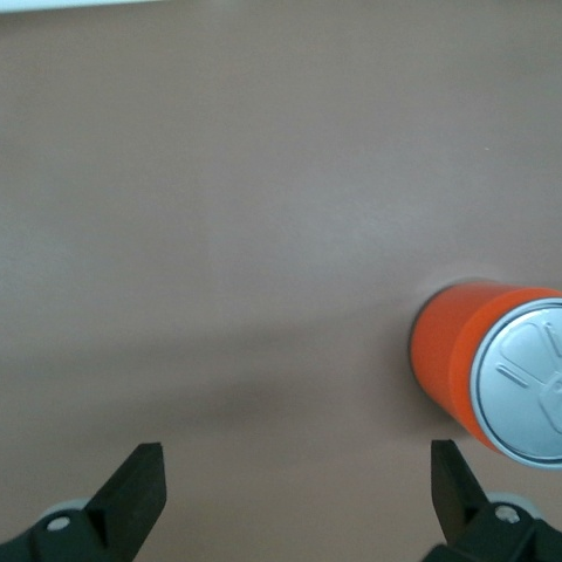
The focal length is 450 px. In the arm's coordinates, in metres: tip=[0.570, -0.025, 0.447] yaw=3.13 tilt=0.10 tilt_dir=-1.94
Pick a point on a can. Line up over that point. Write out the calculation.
Can: at (529, 365)
Spot straight below the gripper: (306, 319)
Offset right in the image ≈ 0.214 m
Offset up in the image ≈ -0.029 m
Image right, in the arm's axes = (cos(yaw), sin(yaw)) = (cos(3.13), sin(3.13)) = (-1.000, 0.012)
Image up, in the arm's axes = (-sin(yaw), cos(yaw)) = (-0.012, -1.000)
Move = offset right * image right + offset up * image up = 0.214 * (-1.000, 0.012) + (-0.029) * (-0.012, -1.000) = (-0.214, 0.032) m
Goal = tip + move = (0.570, -0.025) + (-0.214, 0.032) = (0.356, 0.007) m
Length of the move = sqrt((-0.214)^2 + 0.032^2) = 0.216 m
Lined up to begin with (within 0.02 m)? 0.216 >= 0.02, so no
